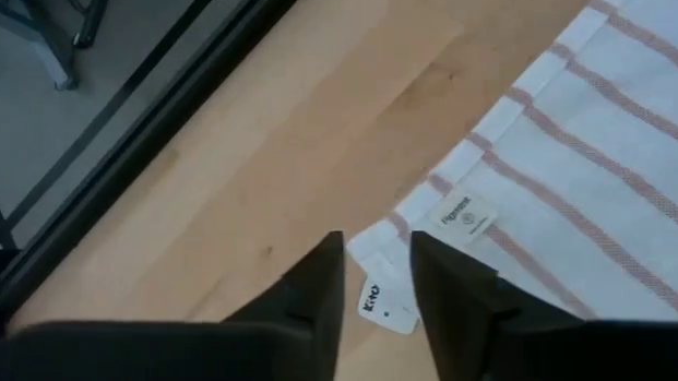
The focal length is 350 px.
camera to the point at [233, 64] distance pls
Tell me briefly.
The point at [233, 64] sits 269 mm from the camera.

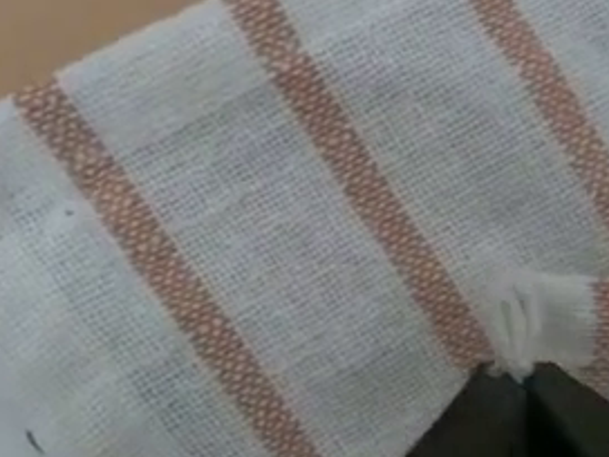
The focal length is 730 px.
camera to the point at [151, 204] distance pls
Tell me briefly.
The point at [151, 204] sits 116 mm from the camera.

